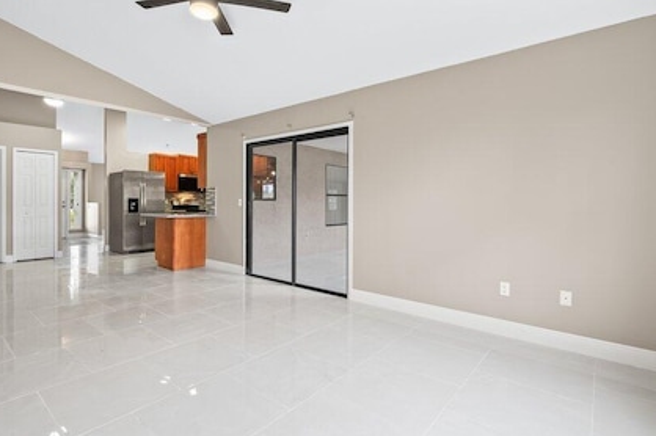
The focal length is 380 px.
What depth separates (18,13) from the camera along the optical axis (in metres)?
3.61

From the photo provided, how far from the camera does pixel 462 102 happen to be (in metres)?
3.80

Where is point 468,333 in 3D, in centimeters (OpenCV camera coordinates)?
(123, 104, 367)

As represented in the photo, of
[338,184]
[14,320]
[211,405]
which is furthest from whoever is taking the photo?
[338,184]

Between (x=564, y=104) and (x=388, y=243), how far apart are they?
2.01m

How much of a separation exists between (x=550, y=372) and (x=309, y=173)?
188 inches

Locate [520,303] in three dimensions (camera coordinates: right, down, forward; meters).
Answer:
(1.62, 0.73, 3.55)

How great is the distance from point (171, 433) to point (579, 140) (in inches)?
139

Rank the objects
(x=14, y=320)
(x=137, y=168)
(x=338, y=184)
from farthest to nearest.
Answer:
(x=137, y=168) → (x=338, y=184) → (x=14, y=320)

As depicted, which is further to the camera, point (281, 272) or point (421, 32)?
point (281, 272)

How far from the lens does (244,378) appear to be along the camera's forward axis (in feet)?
8.11

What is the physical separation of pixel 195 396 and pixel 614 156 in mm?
3442

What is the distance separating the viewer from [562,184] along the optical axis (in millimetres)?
3333

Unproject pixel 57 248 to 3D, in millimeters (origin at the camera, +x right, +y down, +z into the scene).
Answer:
(-5337, 596, 6745)

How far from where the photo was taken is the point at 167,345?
292 cm

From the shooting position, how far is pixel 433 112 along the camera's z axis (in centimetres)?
398

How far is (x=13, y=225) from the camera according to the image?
614cm

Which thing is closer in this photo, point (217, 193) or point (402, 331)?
point (402, 331)

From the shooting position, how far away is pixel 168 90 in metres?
5.07

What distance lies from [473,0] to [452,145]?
1.29 metres

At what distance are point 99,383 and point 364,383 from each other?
171 centimetres

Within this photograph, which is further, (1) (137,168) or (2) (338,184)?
(1) (137,168)

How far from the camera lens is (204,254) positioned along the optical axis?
6.51 meters
